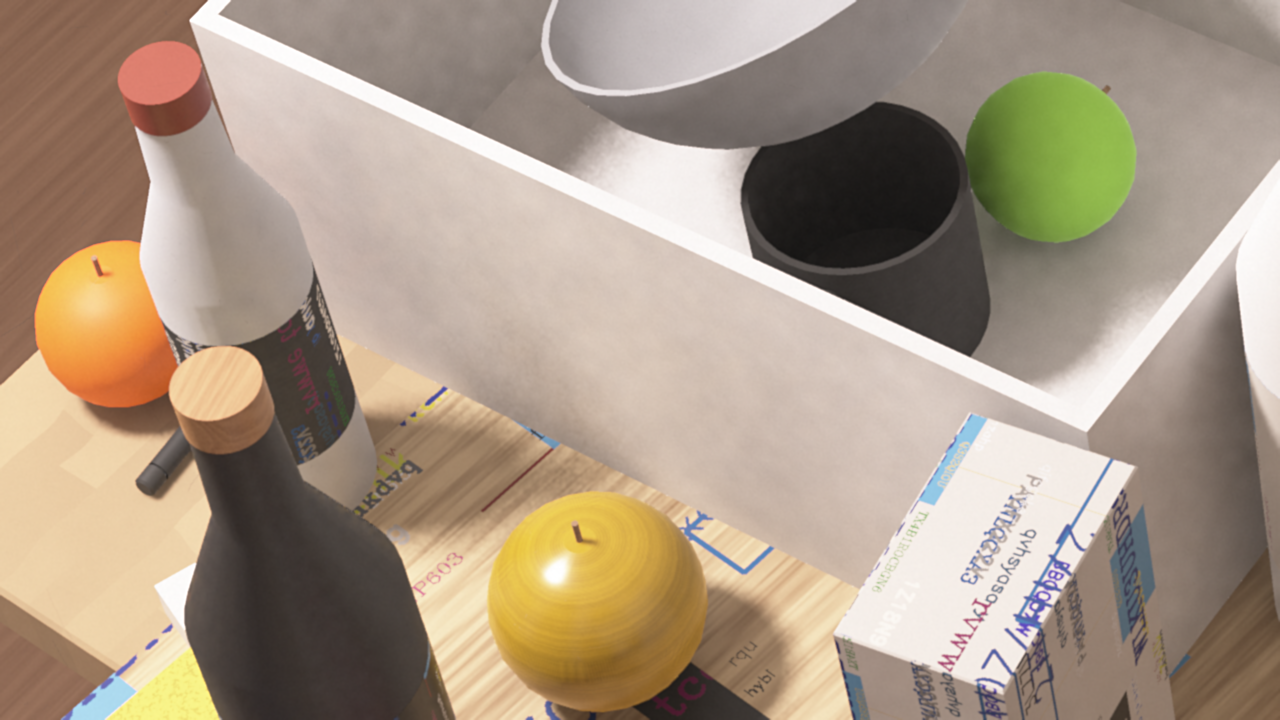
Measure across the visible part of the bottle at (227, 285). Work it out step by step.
Physical span ≈ 5.9 cm
Edges: (157, 309), (310, 257)
Span in the image = √((310 - 157)² + (309 - 257)²) = 162 px
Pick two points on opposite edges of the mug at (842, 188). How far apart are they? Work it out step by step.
Physical span ≈ 9.3 cm
Edges: (759, 150), (981, 251)
Span in the image = √((981 - 759)² + (251 - 150)²) = 244 px
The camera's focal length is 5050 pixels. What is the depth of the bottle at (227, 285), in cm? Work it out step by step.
Distance from the camera = focal length · physical span / span in the image = 5050 · 5.9 / 162 = 183.9 cm
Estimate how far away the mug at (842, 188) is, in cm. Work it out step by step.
Distance from the camera = focal length · physical span / span in the image = 5050 · 9.3 / 244 = 192.5 cm
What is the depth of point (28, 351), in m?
2.91
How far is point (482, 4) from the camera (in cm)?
202.3
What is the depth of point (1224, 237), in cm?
172.9
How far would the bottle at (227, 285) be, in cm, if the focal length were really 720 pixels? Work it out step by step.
Distance from the camera = focal length · physical span / span in the image = 720 · 5.9 / 162 = 26.2 cm
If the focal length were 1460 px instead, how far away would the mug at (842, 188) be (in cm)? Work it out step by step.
Distance from the camera = focal length · physical span / span in the image = 1460 · 9.3 / 244 = 55.6 cm
